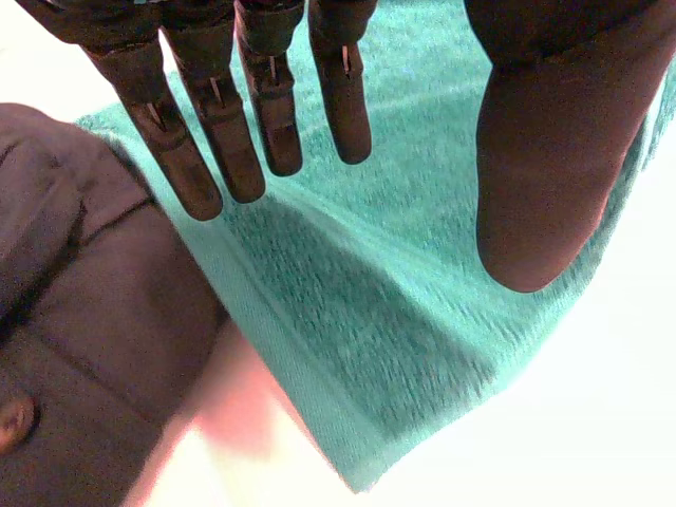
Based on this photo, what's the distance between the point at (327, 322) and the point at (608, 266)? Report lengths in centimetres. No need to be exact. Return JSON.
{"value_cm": 14}
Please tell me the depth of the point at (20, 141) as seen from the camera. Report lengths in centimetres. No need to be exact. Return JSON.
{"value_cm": 19}
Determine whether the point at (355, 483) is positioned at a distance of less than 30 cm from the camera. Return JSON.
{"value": true}
